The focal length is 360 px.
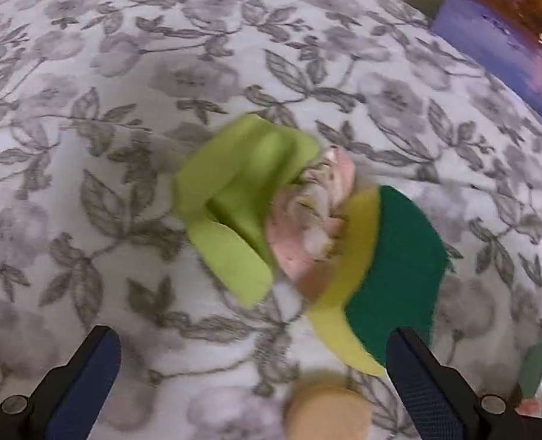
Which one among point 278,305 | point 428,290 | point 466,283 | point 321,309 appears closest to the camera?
point 321,309

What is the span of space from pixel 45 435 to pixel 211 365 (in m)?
0.14

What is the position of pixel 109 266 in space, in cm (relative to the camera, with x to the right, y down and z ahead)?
(-10.0, 2.9, 20.6)

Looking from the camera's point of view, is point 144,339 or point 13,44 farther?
point 13,44

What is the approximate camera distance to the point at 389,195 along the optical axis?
0.19 meters

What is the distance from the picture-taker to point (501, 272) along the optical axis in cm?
24.2

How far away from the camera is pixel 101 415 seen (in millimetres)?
170

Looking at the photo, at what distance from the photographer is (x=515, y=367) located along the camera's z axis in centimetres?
21.3

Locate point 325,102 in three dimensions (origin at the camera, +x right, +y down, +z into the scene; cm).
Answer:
(4.5, -9.6, 28.2)

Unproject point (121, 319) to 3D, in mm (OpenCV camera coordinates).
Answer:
(-88, 59, 195)

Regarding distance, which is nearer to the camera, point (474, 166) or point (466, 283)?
point (466, 283)

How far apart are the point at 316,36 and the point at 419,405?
1.069 feet

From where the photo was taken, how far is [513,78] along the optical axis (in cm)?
33.1

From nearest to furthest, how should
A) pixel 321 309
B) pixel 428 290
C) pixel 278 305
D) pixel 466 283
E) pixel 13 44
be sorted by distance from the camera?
pixel 321 309, pixel 428 290, pixel 278 305, pixel 466 283, pixel 13 44

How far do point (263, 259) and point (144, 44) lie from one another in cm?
22.9

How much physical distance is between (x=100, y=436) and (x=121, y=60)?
292 millimetres

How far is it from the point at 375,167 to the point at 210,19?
21.3 cm

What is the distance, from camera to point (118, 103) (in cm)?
25.7

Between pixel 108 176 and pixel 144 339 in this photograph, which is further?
pixel 108 176

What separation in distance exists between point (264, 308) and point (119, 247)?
3.86 inches

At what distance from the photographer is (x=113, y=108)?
25.4 cm

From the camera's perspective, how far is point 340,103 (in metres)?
0.28

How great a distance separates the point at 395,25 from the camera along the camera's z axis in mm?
348
